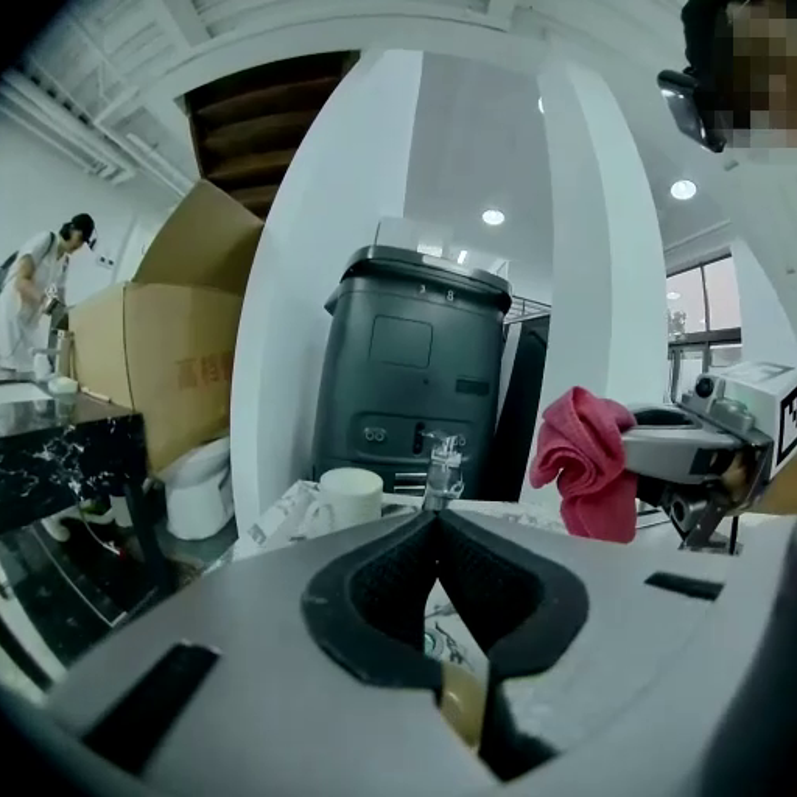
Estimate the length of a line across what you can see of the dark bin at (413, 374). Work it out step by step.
Physical span ≈ 51.4 cm
Opposite edges: (326, 353), (500, 376)
Span in pixels = √((500 - 326)² + (376 - 353)²) = 176 px
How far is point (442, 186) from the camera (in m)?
2.561
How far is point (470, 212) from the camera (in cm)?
298.0
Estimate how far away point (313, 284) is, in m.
0.749
